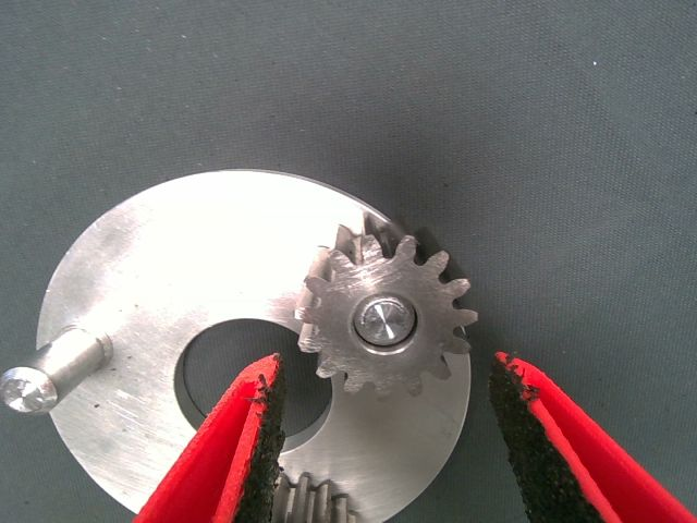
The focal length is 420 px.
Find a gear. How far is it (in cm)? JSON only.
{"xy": [382, 372], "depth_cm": 9.7}
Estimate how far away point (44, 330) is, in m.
0.132
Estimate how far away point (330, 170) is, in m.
0.125
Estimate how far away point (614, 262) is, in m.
0.133
